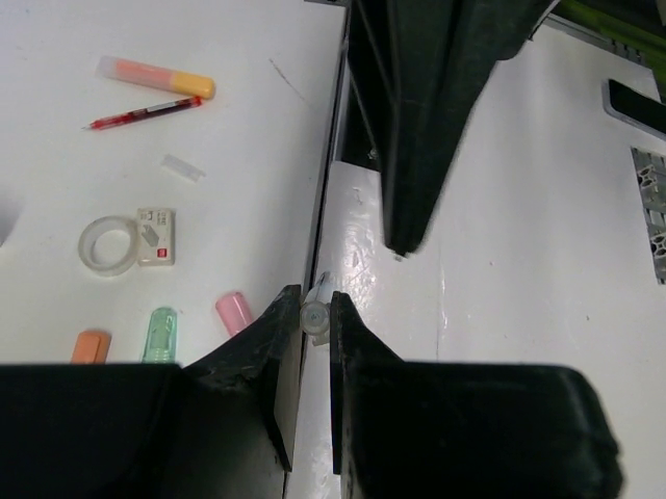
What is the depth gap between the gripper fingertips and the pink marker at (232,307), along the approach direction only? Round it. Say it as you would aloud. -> twelve centimetres
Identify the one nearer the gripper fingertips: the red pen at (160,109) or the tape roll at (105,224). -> the tape roll
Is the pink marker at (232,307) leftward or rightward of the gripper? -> left
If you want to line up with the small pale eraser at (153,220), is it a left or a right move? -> left
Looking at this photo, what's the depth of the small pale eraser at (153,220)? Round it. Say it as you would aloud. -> thirty-nine centimetres
